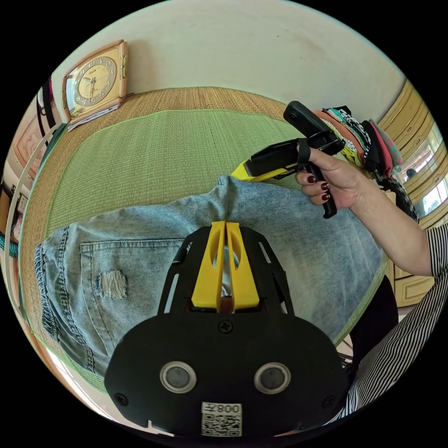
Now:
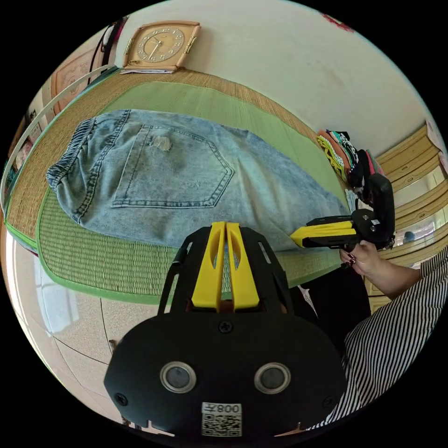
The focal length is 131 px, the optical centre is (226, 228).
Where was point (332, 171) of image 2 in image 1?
[345, 162]
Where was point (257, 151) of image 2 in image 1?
[254, 207]
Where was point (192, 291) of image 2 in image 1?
on the gripper
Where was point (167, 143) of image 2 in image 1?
[120, 283]
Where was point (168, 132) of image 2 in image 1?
[112, 261]
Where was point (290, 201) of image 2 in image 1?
[312, 274]
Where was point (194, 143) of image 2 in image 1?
[153, 259]
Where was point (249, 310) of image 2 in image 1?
on the gripper
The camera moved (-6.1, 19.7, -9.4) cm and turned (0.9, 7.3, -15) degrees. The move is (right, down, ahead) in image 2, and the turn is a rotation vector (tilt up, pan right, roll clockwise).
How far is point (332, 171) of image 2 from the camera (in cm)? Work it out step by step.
Same point in image 1: (345, 162)
Lens distortion: too large to triangulate
Estimated depth ≈ 62.2 cm
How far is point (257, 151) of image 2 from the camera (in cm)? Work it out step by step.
Same point in image 1: (254, 207)
Lens distortion: too large to triangulate
Estimated depth ≈ 33.2 cm
